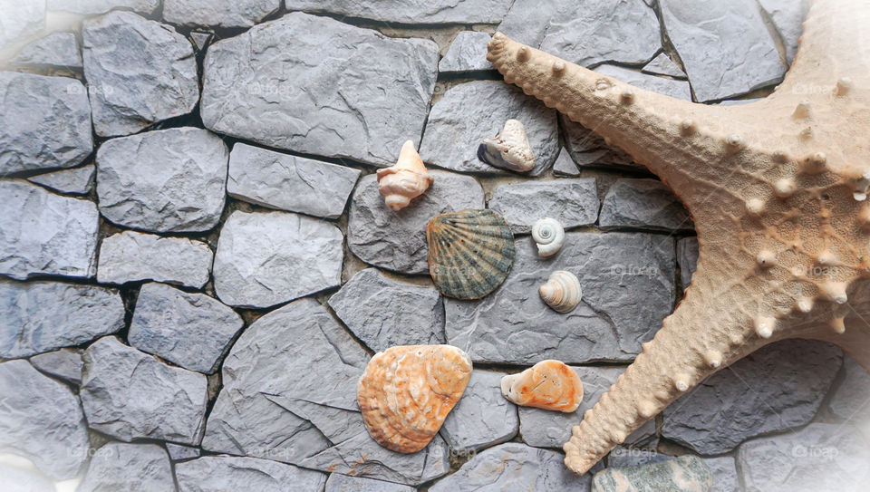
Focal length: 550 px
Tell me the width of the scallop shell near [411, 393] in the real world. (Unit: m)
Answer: 0.043
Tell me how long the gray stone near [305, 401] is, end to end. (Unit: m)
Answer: 0.084
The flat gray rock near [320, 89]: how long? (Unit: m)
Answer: 0.080
